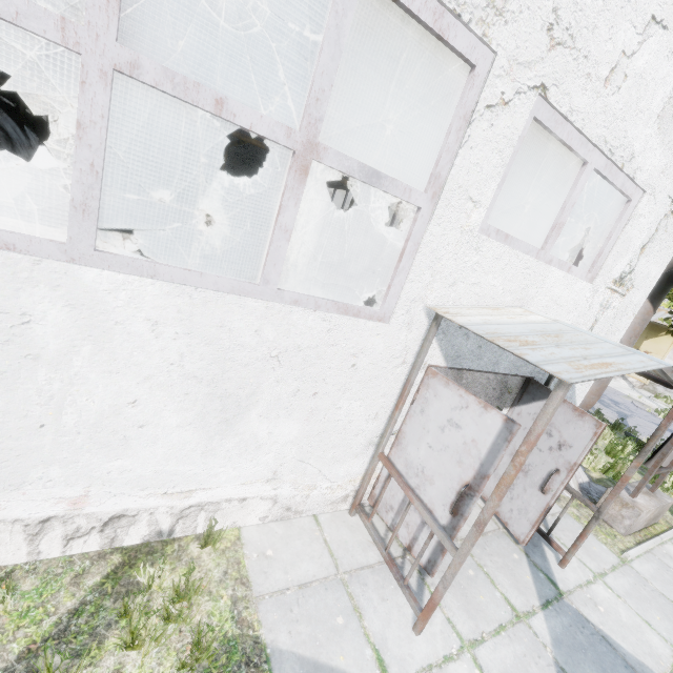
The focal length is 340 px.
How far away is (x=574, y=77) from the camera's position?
327cm

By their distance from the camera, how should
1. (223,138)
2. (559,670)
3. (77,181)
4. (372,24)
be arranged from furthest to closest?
1. (223,138)
2. (372,24)
3. (559,670)
4. (77,181)

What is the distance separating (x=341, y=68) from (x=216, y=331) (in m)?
8.69

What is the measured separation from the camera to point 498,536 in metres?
5.09

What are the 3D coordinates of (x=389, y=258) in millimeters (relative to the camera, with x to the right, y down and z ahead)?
(3953, -5831, 25047)

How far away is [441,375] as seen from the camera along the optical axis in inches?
157

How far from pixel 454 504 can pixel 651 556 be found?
203 inches

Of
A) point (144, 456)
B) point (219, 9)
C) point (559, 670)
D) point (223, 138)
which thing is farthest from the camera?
point (223, 138)

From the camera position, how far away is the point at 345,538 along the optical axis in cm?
418

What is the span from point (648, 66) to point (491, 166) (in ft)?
7.38

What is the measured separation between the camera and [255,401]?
3.24 metres

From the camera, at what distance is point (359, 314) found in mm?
3389

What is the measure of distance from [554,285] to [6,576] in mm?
6326

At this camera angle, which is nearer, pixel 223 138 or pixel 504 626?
pixel 504 626

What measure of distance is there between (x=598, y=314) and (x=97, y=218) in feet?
21.6

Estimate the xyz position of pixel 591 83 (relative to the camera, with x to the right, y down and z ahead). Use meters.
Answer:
(2.57, -2.55, 3.39)

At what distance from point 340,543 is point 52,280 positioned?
155 inches

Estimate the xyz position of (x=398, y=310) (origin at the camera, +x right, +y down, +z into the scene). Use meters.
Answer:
(0.65, -0.27, 3.54)

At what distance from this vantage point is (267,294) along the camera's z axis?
2.88 m

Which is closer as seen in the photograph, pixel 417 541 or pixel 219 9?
pixel 417 541

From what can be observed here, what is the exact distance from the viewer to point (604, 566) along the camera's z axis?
17.2ft

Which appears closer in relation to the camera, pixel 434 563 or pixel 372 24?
pixel 434 563

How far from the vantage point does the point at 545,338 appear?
3.23 metres
